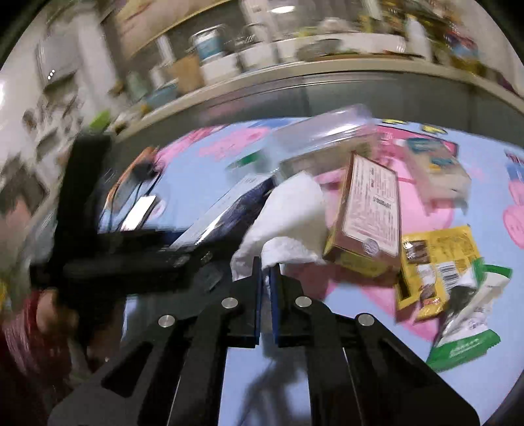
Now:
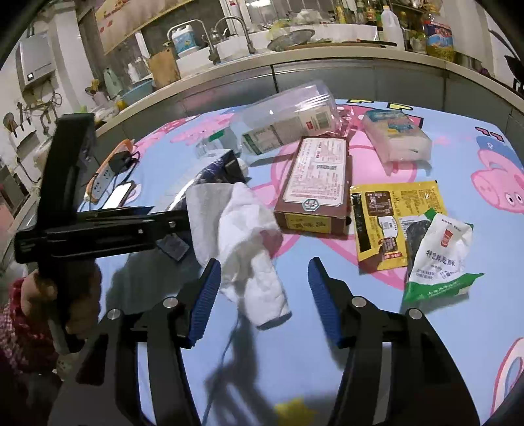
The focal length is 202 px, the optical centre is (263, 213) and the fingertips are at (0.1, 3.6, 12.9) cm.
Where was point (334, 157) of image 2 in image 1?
[387, 192]
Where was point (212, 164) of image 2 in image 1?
[250, 191]
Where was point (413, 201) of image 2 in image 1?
[448, 247]
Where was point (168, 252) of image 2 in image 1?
[199, 282]
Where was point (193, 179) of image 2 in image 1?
[230, 207]
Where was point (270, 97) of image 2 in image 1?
[307, 119]
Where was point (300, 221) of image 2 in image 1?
[352, 261]
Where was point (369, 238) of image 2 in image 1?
[409, 285]
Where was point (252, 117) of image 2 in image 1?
[292, 142]
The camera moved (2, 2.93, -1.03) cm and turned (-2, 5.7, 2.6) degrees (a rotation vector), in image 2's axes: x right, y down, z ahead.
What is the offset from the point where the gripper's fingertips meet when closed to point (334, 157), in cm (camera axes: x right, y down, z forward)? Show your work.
Match in image 1: (387, 192)
Lens distortion: too large to triangulate
Depth: about 19.0 cm
Right of the camera: about 7.1 cm
Down from the camera: about -5.7 cm
From the fingertips = (right, down, depth) - fingertips = (7.1, -5.7, 19.0) - (0.1, 3.6, 12.9) = (7.0, -9.3, 6.1) cm
Between the fingers? no
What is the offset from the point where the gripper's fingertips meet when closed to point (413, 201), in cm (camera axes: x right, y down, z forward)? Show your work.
Match in image 1: (448, 247)
Lens distortion: too large to triangulate
Depth: about 15.1 cm
Right of the camera: about 14.0 cm
Down from the camera: about -1.2 cm
From the fingertips = (right, down, depth) - fingertips = (14.0, -1.2, 15.1) - (0.1, 3.6, 12.9) = (13.9, -4.8, 2.2) cm
Between the fingers? no
